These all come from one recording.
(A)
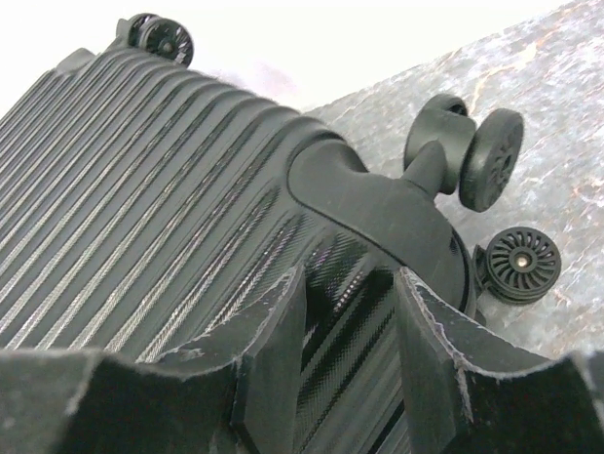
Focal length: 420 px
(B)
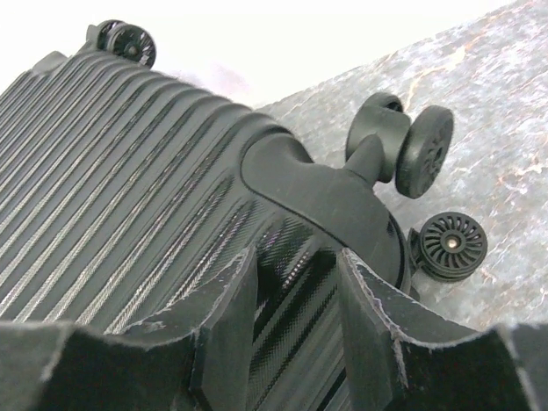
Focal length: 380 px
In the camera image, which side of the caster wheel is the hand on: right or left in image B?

right

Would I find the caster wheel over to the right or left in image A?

left

